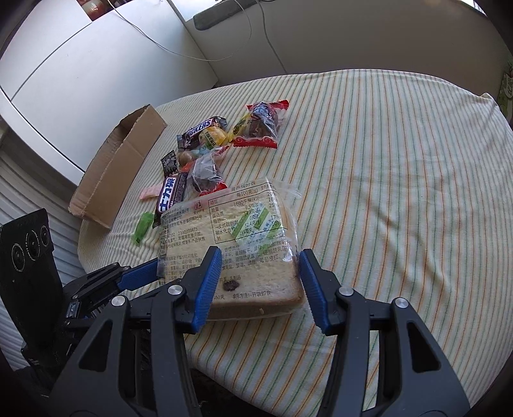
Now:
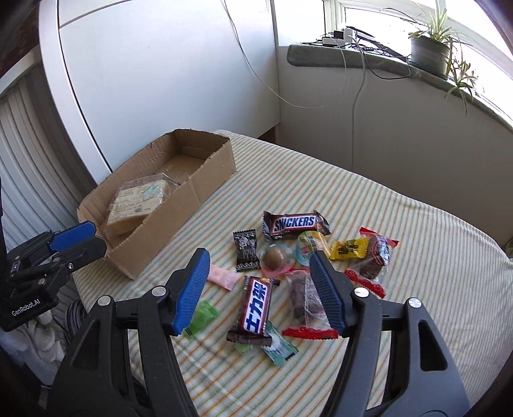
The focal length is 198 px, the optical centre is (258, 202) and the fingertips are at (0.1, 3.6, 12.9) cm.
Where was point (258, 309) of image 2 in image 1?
[168, 194]
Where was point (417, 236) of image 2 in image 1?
[321, 94]
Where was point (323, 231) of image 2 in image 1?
[219, 125]
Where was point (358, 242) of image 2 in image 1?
[245, 117]
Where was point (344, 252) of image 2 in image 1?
[237, 130]
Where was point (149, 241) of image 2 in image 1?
[111, 192]
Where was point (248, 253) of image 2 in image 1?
[169, 167]
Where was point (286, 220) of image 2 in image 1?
[190, 132]
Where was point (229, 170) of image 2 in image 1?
[159, 126]
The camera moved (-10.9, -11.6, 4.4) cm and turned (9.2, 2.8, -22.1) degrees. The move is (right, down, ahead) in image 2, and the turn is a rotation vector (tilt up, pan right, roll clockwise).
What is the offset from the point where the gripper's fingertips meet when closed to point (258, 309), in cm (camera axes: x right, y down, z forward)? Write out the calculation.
Same point in image 1: (168, 194)
Lens distortion: too large to triangulate
Depth by eye ≈ 16.4 cm
Right of the camera ≈ 0.0 cm
Down from the camera ≈ 10.0 cm
From the fingertips = (right, down, depth) - fingertips = (0.0, 10.0, 16.4) - (0.1, 3.6, 12.9) = (-0.1, 6.4, 3.5) cm
Is that point where the fingertips would close? no
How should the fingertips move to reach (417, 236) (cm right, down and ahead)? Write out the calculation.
Same point in image 1: (321, 94)
Lens distortion: too large to triangulate
Depth by eye ≈ 20.8 cm
Right of the camera ≈ 22.4 cm
Down from the camera ≈ 4.9 cm
From the fingertips = (right, down, depth) - fingertips = (22.4, 4.9, 20.8) - (0.1, 3.6, 12.9) = (22.3, 1.3, 7.9) cm
Is that point where the fingertips would close? no
